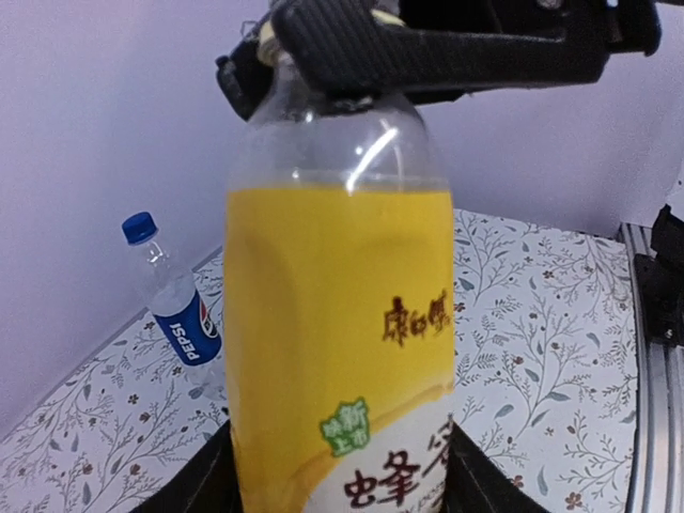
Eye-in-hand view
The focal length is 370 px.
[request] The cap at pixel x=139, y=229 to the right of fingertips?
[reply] No.
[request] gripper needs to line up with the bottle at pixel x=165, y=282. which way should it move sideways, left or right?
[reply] Left.
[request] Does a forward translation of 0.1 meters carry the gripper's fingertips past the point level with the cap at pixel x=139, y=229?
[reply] No.
